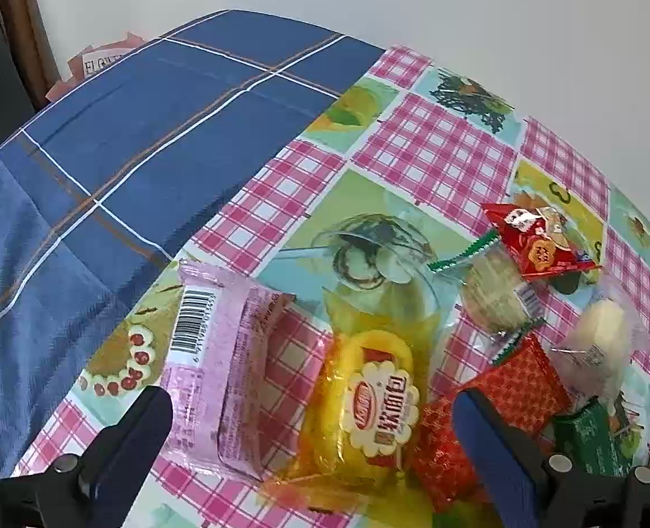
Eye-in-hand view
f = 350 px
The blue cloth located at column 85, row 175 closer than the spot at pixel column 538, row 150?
Yes

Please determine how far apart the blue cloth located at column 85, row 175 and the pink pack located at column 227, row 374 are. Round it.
Roughly 21 cm

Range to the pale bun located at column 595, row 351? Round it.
Roughly 17 cm

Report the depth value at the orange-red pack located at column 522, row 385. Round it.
Roughly 18 cm

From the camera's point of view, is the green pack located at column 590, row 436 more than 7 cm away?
Yes

